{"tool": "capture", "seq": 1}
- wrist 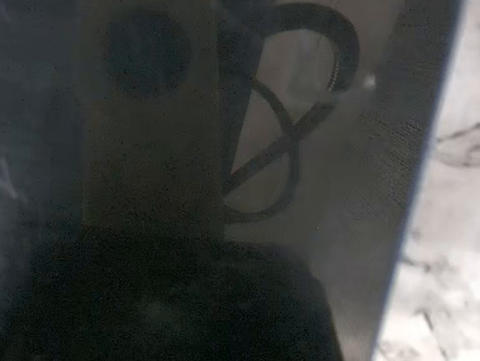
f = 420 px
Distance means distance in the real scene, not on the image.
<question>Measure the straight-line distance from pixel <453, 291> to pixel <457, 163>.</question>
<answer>Looks like 3.6 cm.</answer>
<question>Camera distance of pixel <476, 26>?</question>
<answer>Somewhere near 13.3 cm.</answer>
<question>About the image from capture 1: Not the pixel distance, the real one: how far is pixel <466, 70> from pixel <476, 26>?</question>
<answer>~1.0 cm</answer>
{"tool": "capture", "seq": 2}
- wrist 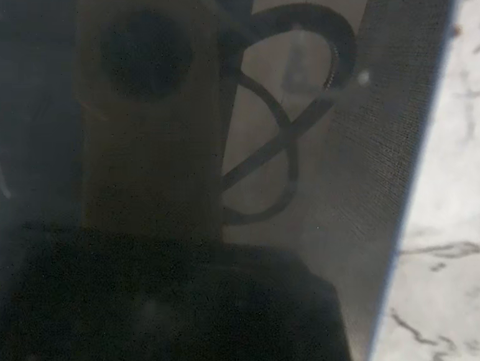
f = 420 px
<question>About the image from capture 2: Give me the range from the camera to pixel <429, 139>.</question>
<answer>Roughly 9.5 cm from the viewpoint.</answer>
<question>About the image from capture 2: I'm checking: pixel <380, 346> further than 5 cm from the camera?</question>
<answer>Yep</answer>
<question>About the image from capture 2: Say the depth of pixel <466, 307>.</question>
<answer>The camera is 10.6 cm from pixel <466, 307>.</answer>
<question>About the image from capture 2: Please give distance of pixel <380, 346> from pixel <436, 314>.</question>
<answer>Close to 1.3 cm.</answer>
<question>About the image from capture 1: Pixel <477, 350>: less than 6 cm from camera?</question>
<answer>Nope</answer>
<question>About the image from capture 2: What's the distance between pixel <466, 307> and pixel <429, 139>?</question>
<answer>Close to 3.5 cm.</answer>
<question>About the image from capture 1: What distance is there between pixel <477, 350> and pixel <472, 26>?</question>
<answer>Straight line: 8.8 cm.</answer>
